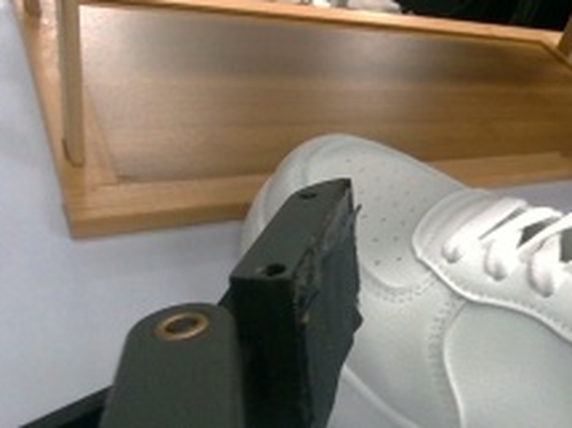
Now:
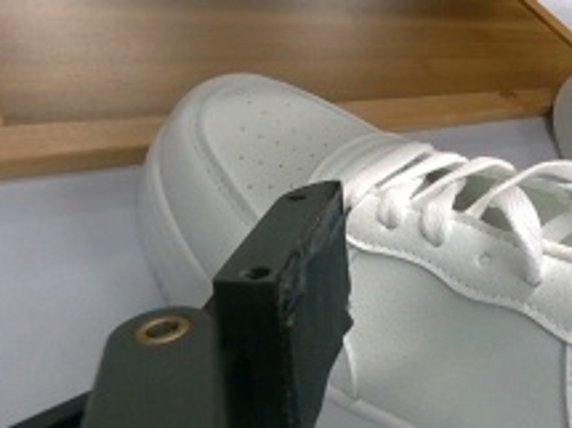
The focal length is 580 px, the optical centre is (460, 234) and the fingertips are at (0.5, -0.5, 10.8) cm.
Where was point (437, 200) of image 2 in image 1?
[541, 252]
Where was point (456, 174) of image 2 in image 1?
[555, 227]
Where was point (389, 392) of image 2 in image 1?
out of view
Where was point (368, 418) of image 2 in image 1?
out of view
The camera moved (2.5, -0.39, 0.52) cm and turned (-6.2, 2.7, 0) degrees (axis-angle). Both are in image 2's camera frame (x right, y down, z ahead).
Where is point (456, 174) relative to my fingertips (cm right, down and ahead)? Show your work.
Same point in image 1: (555, 227)
Lens distortion: small
Corrected for the turn = (555, 227) rotated by (6.2, -2.7, 0) degrees = (528, 164)
Shift in x = 528 − 456 = 72 px
Pixels from centre = 528 − 460 = 68 px
Depth = (focal length × move right − pixels from centre × move ahead) ÷ shift = (580 × 2.5 − 68 × 0.52) ÷ 72 = (1450 − 35.36) ÷ 72 = 1414.64 ÷ 72 = 19.6 cm
Right of the camera = (x − centre x) × depth ÷ focal length = (456 − 460) × 19.6 ÷ 580 = -0.1 cm
Down from the camera = (y − centre y) × depth ÷ focal length = (174 − 234) × 19.6 ÷ 580 = -2.0 cm
From the fingertips = (right, down, depth) − fingertips = (-0.1, -2.0, 19.6) − (0.5, -0.5, 10.8) = (-0.6, -1.5, 8.8) cm
If I closed now, would that point be between the fingertips? no
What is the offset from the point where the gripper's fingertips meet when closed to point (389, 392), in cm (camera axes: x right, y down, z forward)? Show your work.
Same point in image 1: out of view, so can't triangulate
Depth by eye ≈ 17.1 cm
Right of the camera = (x − centre x) × depth ÷ focal length = (389 − 460) × 17.1 ÷ 580 = -2.1 cm
Down from the camera = (y − centre y) × depth ÷ focal length = (392 − 234) × 17.1 ÷ 580 = 4.7 cm
From the fingertips = (right, down, depth) − fingertips = (-2.1, 4.7, 17.1) − (0.5, -0.5, 10.8) = (-2.6, 5.2, 6.3) cm
If I closed now, would that point be between the fingertips? no
